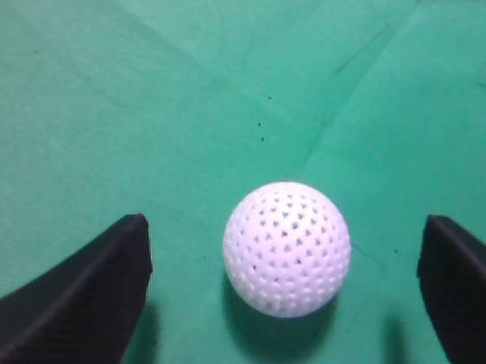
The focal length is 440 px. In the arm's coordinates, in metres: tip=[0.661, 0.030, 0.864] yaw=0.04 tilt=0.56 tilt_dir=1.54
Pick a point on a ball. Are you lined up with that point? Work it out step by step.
Ball: at (288, 248)
Spot straight below the gripper: (288, 248)
Gap right in the image: about 0.000 m
Gap up in the image: about 0.000 m
Image right, in the arm's axes = (cos(yaw), sin(yaw)) = (cos(0.04), sin(0.04)) = (0.999, 0.040)
Image up, in the arm's axes = (-sin(yaw), cos(yaw)) = (-0.040, 0.999)
Move = gap right * image right + gap up * image up = 0.000 * (0.999, 0.040) + 0.000 * (-0.040, 0.999) = (0.000, 0.000) m
Goal = tip + move = (0.661, 0.030) + (0.000, 0.000) = (0.661, 0.030) m
Distance to move = sqrt(0.000^2 + 0.000^2) = 0.000 m
Lined up (within 0.02 m)? 0.000 < 0.02, so yes
